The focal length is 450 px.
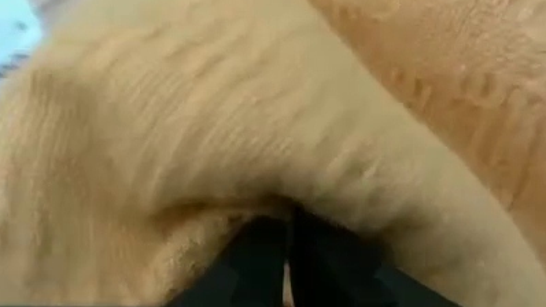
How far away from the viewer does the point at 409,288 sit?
0.07 metres

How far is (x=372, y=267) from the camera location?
7.1 centimetres

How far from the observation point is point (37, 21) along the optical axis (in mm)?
320

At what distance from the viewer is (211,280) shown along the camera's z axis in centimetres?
6.6

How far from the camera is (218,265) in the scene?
0.231 ft

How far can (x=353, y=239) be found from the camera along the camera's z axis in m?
0.08

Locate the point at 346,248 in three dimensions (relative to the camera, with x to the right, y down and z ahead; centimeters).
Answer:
(1.2, 1.6, 7.8)

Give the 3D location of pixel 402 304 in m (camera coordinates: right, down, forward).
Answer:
(0.017, 0.020, 0.061)

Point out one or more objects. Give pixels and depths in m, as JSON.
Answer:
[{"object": "orange cloth", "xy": [255, 203], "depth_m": 0.097}]

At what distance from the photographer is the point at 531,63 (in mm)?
132

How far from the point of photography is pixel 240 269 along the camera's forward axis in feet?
0.23
